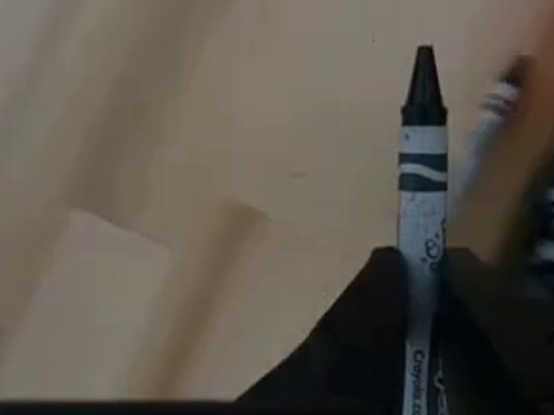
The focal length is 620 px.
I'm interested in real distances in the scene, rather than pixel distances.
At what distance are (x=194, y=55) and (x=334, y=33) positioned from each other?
0.168 feet

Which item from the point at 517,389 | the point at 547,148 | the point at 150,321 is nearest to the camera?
the point at 517,389

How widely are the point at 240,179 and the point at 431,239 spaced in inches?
5.40

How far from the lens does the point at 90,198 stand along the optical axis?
235 millimetres

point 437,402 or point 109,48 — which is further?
point 109,48

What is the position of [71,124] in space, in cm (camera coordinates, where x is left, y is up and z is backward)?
(7.3, 3.0, -23.2)

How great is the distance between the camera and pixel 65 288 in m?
0.239

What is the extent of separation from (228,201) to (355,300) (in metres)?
0.152

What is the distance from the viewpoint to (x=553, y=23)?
0.211m

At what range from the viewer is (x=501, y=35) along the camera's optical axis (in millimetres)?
214

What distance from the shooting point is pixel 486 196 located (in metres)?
0.221

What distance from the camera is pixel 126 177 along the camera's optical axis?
23.3 centimetres

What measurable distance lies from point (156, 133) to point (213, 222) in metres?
0.038

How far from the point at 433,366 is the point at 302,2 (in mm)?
158

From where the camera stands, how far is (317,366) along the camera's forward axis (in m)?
0.065

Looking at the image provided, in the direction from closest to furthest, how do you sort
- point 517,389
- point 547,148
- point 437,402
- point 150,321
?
1. point 517,389
2. point 437,402
3. point 547,148
4. point 150,321

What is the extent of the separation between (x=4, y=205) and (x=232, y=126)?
0.086 metres

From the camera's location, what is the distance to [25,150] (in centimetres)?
23.5

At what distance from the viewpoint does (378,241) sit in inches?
8.91

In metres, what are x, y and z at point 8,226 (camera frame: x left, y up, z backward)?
(0.095, -0.006, -0.238)

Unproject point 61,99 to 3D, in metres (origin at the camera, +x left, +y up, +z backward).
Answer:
(0.076, 0.039, -0.232)

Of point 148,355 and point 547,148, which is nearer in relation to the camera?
point 547,148
